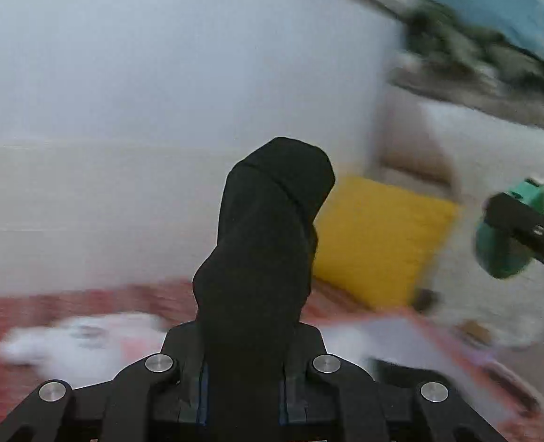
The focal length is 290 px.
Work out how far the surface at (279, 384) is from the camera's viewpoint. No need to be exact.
74 mm

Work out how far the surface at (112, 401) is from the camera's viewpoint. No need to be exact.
56 mm

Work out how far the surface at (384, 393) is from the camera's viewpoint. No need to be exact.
68 mm

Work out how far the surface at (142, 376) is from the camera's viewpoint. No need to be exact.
68 mm

